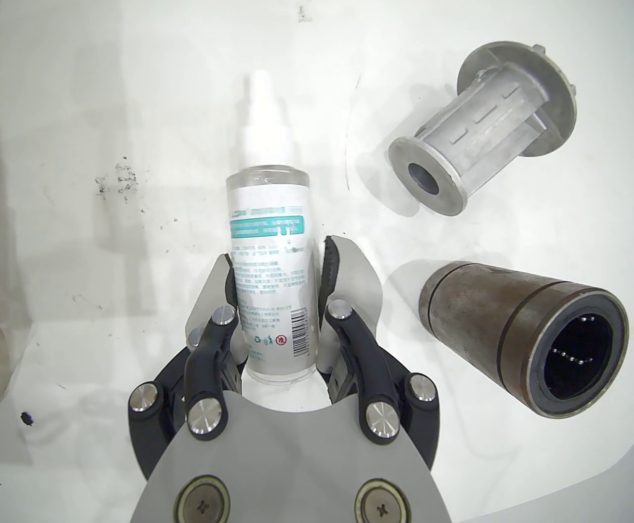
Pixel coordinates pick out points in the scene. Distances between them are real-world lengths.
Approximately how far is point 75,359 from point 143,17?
0.661 ft

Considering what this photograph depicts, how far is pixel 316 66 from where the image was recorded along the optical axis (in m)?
0.125

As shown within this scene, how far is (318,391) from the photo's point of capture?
0.148m

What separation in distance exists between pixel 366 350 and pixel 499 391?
0.513 ft

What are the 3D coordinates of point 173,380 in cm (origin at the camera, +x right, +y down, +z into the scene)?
(-4.2, 4.0, 7.5)

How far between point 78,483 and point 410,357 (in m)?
0.248

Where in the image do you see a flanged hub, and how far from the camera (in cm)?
[486, 129], 9.2 cm

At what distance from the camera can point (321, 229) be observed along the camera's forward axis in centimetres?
13.6

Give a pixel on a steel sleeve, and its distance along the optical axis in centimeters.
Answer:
(519,341), 7.8 centimeters

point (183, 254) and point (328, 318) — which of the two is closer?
point (328, 318)

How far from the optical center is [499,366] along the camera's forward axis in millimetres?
85

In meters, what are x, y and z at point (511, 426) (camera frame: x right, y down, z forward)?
(0.155, 0.128, 0.158)

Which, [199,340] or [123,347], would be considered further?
[123,347]

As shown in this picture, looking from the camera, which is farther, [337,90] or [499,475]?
[499,475]

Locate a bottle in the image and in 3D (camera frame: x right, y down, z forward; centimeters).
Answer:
(269, 238), at (-1.4, -0.6, 9.7)

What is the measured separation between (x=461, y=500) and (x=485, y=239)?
206 millimetres

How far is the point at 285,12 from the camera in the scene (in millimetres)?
121

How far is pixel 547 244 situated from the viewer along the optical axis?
0.464ft

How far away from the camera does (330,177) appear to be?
0.434 feet

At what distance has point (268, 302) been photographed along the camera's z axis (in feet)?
0.326
